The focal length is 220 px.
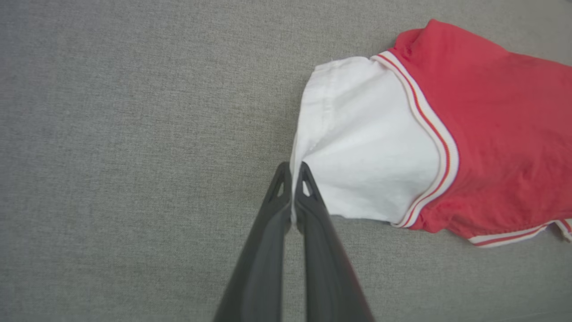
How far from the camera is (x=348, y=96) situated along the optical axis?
14.6cm

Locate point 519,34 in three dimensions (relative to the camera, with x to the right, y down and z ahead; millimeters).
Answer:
(298, -151, 256)

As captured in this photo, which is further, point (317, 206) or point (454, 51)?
point (454, 51)

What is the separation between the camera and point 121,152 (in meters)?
0.152

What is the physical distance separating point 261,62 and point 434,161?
147 mm

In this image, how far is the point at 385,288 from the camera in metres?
0.171

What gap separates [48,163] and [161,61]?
0.350 ft

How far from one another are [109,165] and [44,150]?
0.046 metres

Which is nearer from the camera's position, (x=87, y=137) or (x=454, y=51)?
(x=87, y=137)

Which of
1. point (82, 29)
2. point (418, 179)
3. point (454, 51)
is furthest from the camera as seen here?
point (454, 51)

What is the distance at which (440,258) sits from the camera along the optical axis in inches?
7.13

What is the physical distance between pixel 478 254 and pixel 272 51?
25.8cm

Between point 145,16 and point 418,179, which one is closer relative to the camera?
point 418,179

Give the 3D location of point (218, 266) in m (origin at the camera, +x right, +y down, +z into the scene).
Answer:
(-0.047, 0.081, 0.153)

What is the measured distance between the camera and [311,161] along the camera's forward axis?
0.123m

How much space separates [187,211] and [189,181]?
0.070 feet

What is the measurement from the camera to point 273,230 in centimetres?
6.9

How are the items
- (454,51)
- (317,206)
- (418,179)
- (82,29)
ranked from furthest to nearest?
1. (454,51)
2. (82,29)
3. (418,179)
4. (317,206)

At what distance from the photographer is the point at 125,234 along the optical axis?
0.478 feet

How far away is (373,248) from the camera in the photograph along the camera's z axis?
0.172m

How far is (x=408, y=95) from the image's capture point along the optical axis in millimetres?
153

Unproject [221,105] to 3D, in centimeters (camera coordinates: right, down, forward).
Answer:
(-4.9, -3.8, 16.8)

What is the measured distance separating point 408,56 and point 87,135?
0.849 feet
